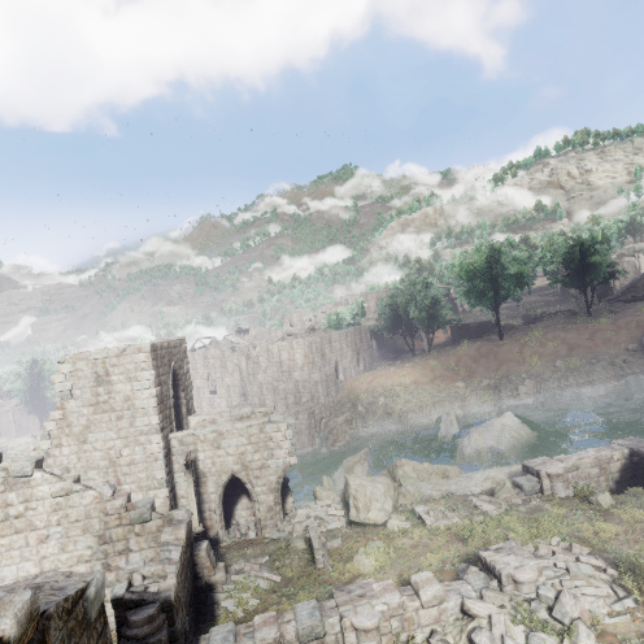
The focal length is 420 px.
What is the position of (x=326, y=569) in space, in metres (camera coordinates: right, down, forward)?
(0.15, 9.17, 15.99)

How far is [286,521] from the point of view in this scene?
20.9 meters

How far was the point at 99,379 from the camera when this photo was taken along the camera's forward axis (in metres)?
19.3

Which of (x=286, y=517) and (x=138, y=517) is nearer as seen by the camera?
(x=138, y=517)

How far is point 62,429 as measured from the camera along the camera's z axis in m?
19.3

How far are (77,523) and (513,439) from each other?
28.2 m

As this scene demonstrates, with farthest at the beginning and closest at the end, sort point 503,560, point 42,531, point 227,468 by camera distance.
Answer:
point 227,468
point 42,531
point 503,560

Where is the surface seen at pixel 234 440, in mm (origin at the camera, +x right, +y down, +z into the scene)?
(-4322, 5817, 20726)

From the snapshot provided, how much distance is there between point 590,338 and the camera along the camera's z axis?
45.4m

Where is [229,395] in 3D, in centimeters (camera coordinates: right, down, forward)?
(-1166, 914, 5249)

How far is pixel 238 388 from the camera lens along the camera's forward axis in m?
51.8

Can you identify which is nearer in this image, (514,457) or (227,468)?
(227,468)

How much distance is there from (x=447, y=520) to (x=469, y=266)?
37203 millimetres

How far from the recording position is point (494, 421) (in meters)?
34.3

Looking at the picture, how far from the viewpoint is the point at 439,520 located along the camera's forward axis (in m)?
17.2

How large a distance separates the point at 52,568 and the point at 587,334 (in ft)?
163

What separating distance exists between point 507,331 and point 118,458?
4962 centimetres

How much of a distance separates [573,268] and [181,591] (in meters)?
53.1

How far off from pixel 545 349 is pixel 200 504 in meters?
40.1

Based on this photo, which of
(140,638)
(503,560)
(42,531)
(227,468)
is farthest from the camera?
(227,468)

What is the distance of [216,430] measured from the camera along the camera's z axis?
20641 millimetres

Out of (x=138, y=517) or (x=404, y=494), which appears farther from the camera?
(x=404, y=494)

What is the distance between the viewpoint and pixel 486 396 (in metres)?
42.9
